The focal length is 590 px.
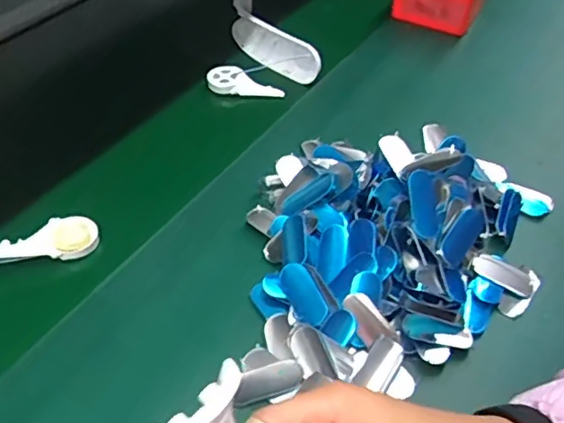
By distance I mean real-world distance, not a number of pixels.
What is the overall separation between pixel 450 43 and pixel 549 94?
0.501 feet

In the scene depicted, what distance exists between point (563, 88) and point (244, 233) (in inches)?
19.28

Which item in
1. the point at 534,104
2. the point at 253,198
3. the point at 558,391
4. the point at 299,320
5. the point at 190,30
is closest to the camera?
the point at 558,391

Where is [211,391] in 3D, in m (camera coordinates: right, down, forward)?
(-0.028, 0.072, 0.241)

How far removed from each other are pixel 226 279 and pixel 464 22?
19.67 inches

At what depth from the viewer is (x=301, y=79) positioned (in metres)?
0.743

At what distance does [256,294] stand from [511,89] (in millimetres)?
506

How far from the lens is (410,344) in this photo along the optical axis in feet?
1.508

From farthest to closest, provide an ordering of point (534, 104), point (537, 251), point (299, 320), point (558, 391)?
point (534, 104), point (537, 251), point (299, 320), point (558, 391)

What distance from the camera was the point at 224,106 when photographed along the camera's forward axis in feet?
2.412

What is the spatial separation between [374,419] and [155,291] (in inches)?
11.05

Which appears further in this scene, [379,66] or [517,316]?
[379,66]

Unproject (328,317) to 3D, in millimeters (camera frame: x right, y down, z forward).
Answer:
(36, 83, 462)

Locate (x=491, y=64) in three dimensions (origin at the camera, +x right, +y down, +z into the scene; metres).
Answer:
(0.290, -0.204, 0.796)

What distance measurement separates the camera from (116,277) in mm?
516

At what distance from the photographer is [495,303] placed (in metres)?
0.500

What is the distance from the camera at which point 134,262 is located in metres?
0.525

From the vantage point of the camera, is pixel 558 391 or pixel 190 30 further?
pixel 190 30

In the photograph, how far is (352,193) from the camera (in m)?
0.547

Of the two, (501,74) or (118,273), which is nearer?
(118,273)

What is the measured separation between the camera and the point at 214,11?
1.871 m

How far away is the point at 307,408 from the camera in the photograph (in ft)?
0.938

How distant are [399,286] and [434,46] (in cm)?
45.9
